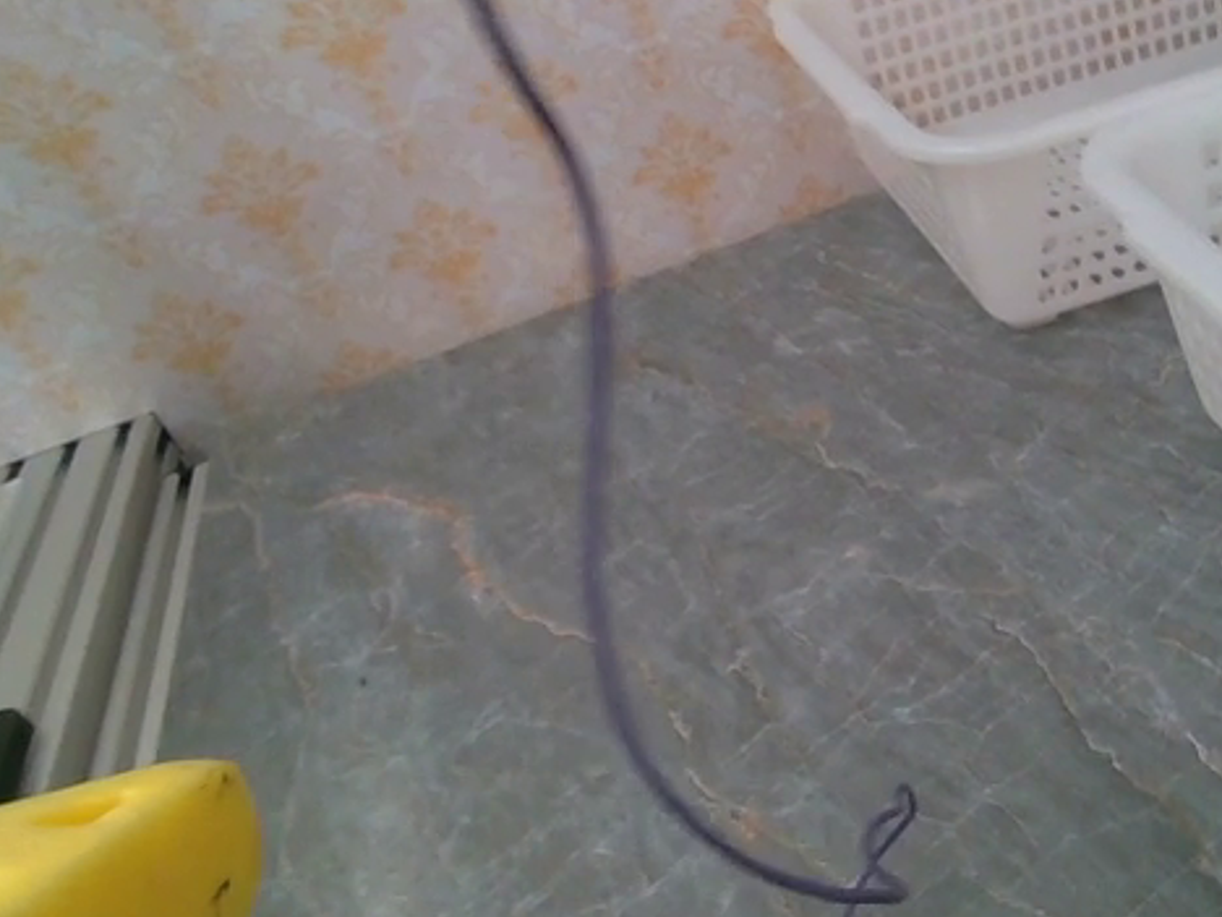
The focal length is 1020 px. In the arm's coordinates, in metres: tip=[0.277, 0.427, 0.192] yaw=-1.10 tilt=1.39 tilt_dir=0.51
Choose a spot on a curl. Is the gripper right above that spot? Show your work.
Curl: pixel (876, 850)
Spot straight below the gripper: below the image
Error right in the image ≈ -0.004 m
Error up in the image ≈ 0.098 m
Image right, in the arm's axes = (cos(yaw), sin(yaw)) = (cos(-1.10), sin(-1.10)) = (0.454, -0.891)
Image up, in the arm's axes = (-sin(yaw), cos(yaw)) = (0.891, 0.454)
Move = error right × image right + error up × image up = -0.004 × (0.454, -0.891) + 0.098 × (0.891, 0.454) = (0.086, 0.048) m
New position = tip + move = (0.277, 0.427) + (0.086, 0.048) = (0.363, 0.475) m
Length of the move = √(0.086² + 0.048²) = 0.098 m
Lined up (within 0.02 m)? 0.098 ≥ 0.02, so no
